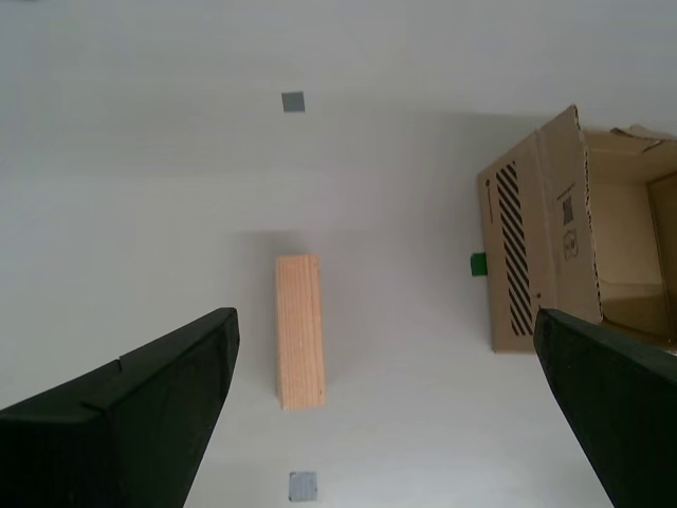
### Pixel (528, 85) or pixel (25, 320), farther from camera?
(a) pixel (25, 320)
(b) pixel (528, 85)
(b) pixel (528, 85)

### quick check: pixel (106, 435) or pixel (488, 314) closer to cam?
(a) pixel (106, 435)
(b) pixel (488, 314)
(a) pixel (106, 435)

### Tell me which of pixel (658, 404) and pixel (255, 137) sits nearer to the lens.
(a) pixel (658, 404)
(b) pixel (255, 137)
(a) pixel (658, 404)

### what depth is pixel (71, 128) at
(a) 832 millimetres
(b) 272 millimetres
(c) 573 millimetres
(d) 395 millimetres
(d) 395 millimetres

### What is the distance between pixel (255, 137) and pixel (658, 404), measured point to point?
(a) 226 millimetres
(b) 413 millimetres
(b) 413 millimetres

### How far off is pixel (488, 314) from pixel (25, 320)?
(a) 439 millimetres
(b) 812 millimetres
(a) 439 millimetres

